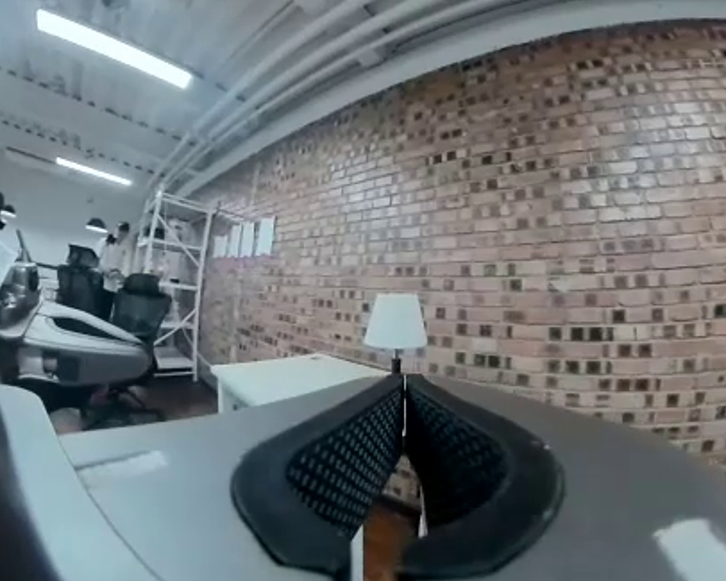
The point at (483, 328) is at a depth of 39.8 in.
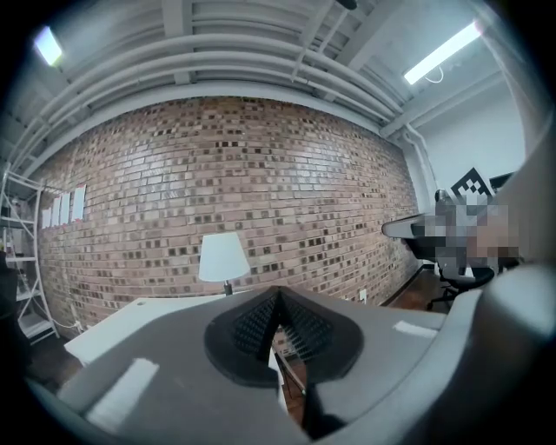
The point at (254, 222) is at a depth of 33.4 in.
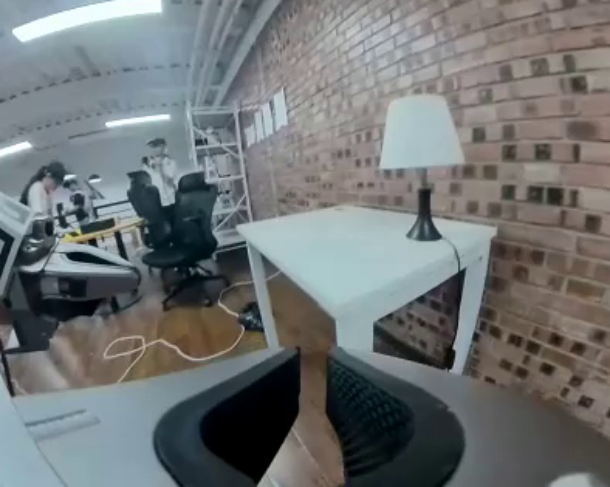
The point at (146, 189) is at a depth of 84.5 in.
